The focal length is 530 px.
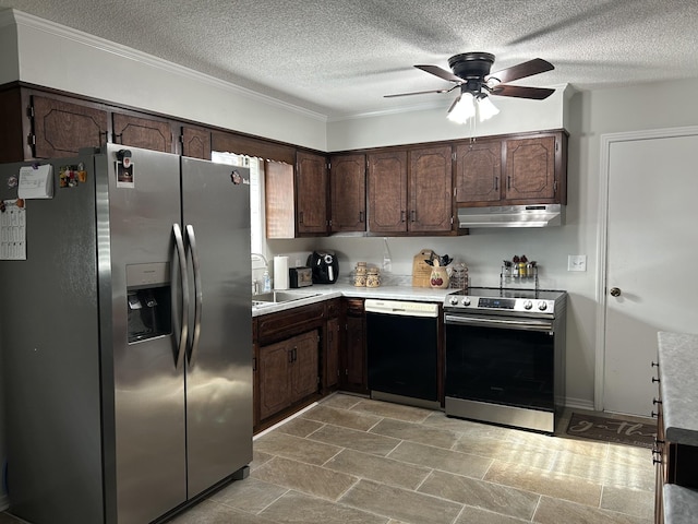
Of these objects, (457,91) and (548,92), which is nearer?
(548,92)

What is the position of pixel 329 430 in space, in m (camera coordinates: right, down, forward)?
(-0.13, 1.19, 3.75)

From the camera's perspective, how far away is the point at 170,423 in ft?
8.38

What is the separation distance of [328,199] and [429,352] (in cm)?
169

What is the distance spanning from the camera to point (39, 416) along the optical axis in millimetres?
2525

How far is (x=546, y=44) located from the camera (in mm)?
2977

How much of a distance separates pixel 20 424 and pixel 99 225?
116 centimetres

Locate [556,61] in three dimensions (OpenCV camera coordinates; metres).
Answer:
(1.29, -1.25, 3.31)

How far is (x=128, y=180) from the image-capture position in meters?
2.31

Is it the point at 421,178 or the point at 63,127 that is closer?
the point at 63,127

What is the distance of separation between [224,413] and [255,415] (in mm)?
761

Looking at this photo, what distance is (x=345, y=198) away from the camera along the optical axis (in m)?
4.79

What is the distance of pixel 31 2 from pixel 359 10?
4.88 ft

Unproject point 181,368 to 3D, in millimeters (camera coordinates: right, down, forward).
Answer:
(-818, 519, 2596)

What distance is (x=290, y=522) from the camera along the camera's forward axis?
2615 mm

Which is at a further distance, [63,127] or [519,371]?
[519,371]

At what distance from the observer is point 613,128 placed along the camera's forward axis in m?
3.96

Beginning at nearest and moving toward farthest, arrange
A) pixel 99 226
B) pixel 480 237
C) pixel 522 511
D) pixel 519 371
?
pixel 99 226 → pixel 522 511 → pixel 519 371 → pixel 480 237

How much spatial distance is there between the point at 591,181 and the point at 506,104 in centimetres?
87

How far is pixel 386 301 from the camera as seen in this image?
4242 millimetres

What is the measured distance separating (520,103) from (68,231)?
321 cm

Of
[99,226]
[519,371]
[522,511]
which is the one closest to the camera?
[99,226]

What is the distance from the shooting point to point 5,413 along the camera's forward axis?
268cm
